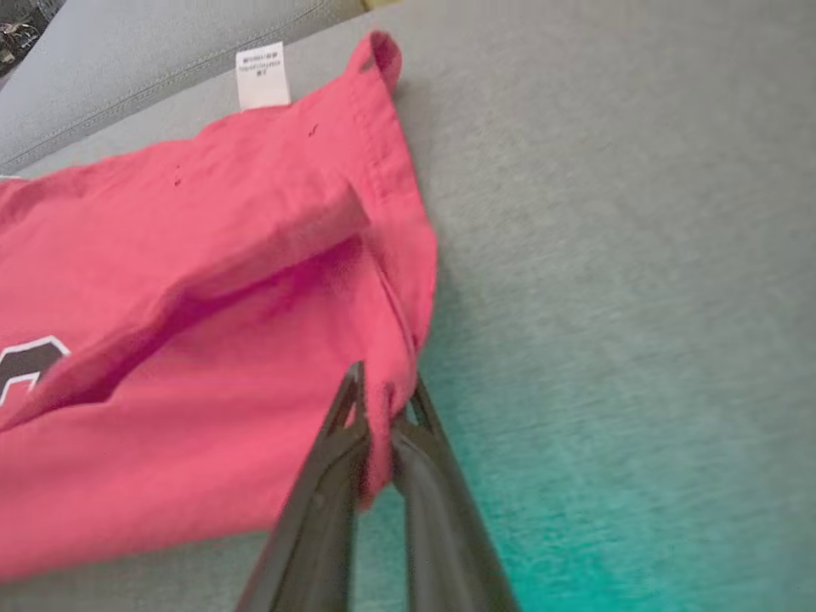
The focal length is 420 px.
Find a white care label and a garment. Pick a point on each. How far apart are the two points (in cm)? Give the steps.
White care label: at (260, 62), depth ≈ 21.1 cm
Garment: at (98, 358), depth ≈ 13.4 cm
Gap in the image plane ≈ 15.1 cm
Depth gap = 21.1 - 13.4 = 7.7 cm
Straight-line distance = √(gap in the image plane² + depth gap²) = √(15.1² + 7.7²) = 16.9 cm
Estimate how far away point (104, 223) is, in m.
0.203
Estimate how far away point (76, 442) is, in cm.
12.3
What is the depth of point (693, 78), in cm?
15.6
